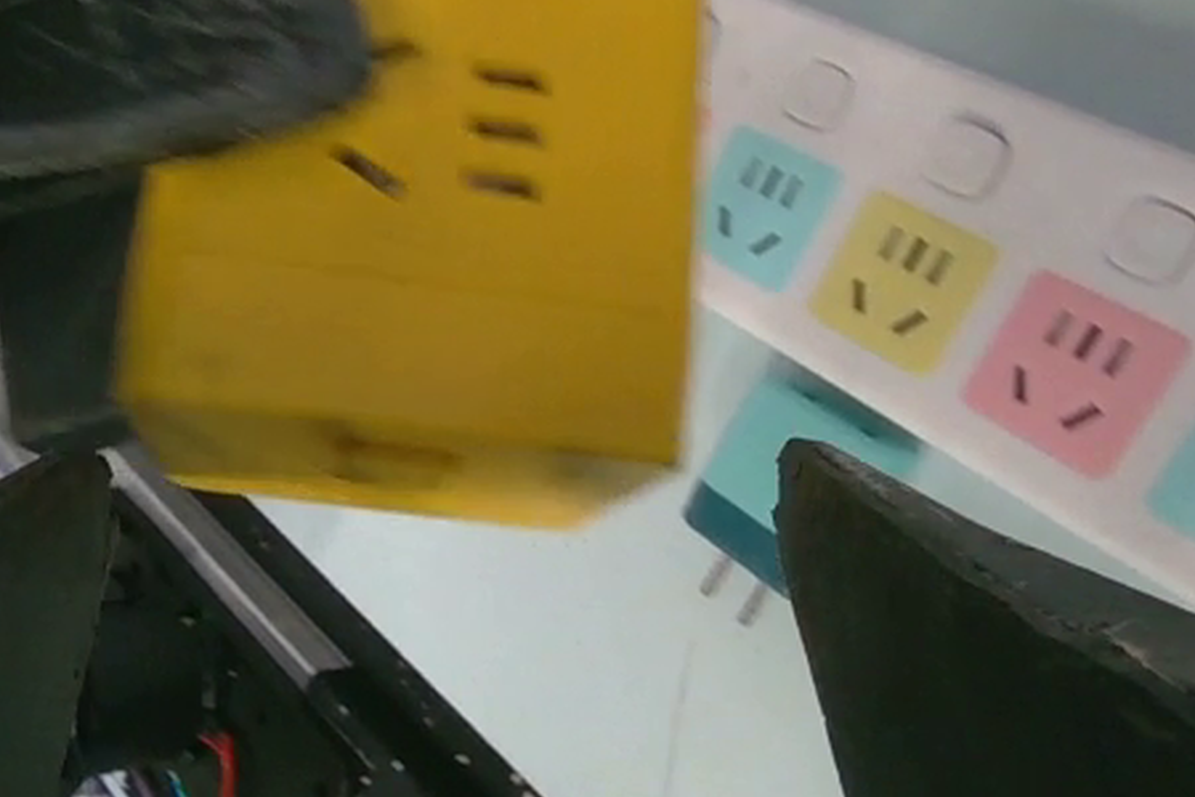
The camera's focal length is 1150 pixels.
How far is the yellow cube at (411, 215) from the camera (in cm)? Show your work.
True size ≈ 5.6 cm
Opposite edges: (148, 186), (691, 247)
Size in the image = √((691 - 148)² + (247 - 186)²) = 546 px
Depth = focal length · true size / size in the image = 1150 · 5.6 / 546 = 11.8 cm
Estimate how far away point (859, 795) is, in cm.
12.2
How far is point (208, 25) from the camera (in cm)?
11.5
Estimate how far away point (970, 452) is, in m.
0.250
